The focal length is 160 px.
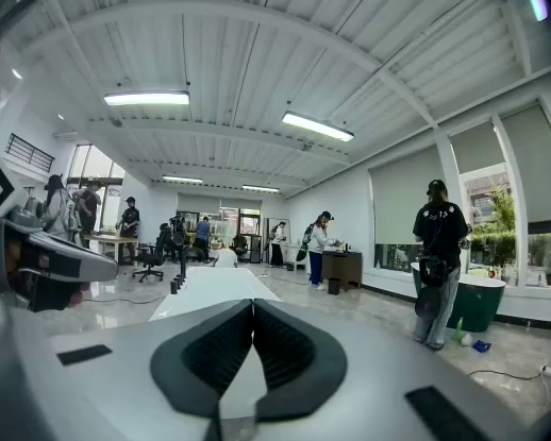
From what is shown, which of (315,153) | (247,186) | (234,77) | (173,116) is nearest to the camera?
(234,77)

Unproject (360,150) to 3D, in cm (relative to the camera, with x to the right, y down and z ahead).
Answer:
(188.2, -151.7, 324.6)

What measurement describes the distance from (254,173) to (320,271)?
10.728ft

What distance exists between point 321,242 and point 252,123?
2.54 m

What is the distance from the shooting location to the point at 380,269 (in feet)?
9.65

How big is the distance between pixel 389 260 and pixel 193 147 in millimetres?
4802

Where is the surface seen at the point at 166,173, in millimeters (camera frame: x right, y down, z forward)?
(-3373, -1496, 4231)

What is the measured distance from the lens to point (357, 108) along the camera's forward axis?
6.888ft

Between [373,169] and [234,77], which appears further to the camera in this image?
[373,169]

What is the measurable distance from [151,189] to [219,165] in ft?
10.14

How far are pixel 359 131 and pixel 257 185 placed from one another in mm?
3323

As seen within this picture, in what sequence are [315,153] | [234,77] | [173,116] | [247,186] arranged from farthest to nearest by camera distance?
1. [247,186]
2. [315,153]
3. [173,116]
4. [234,77]

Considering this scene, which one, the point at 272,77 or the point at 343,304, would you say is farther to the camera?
the point at 343,304

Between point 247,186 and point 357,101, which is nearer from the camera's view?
point 357,101

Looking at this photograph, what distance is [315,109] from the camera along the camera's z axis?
2218 mm

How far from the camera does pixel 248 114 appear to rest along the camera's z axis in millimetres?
2303

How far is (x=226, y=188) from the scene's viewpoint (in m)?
5.36

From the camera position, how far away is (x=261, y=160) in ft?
13.17

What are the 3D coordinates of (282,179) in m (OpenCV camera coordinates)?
(0.232, -1.306, 5.013)

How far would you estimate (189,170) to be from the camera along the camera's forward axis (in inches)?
162.97

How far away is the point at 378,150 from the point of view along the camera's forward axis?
2833mm

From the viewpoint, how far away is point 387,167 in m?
3.01

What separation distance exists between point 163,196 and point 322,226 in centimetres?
541.3
